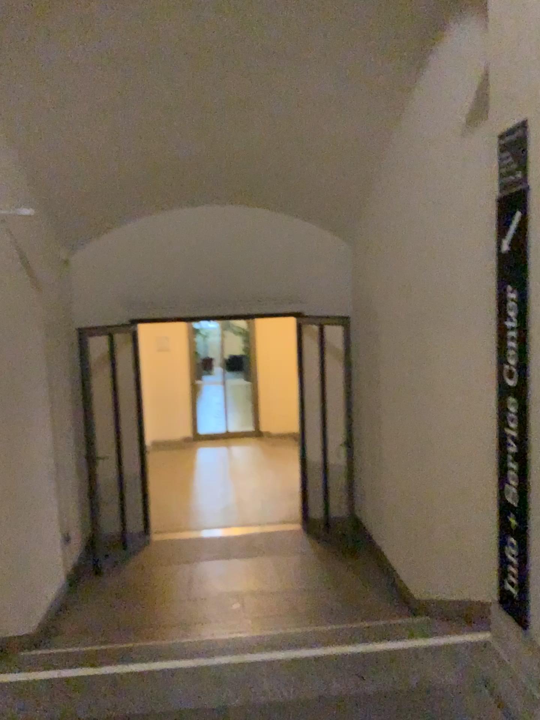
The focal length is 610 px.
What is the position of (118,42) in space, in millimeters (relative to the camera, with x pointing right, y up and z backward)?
(-984, 2031, -3898)

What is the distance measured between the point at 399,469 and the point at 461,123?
265 centimetres

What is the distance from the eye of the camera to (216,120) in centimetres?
468

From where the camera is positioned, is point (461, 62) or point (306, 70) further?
point (306, 70)

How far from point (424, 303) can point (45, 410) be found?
3.01 meters

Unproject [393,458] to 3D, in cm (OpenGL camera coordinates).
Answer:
(100, -82, -495)

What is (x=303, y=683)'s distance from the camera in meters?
2.44

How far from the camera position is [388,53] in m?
3.86

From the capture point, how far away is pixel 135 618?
4.52 meters

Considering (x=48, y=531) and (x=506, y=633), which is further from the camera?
(x=48, y=531)

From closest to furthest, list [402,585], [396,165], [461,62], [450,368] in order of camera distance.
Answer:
[461,62] → [450,368] → [396,165] → [402,585]

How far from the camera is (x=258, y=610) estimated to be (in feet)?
15.3

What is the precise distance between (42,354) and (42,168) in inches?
55.7

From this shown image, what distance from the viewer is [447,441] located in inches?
145

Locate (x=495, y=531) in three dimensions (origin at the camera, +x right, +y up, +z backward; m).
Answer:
(1.15, -0.89, -3.10)

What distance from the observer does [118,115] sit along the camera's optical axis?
4.45 metres

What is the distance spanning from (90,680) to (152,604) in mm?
2327

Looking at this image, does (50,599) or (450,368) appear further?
(50,599)

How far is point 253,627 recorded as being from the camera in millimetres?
4379

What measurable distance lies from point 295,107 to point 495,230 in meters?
2.79

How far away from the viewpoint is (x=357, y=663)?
2570 mm

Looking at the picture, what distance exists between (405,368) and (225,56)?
8.25 ft

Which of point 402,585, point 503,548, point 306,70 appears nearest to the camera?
point 503,548
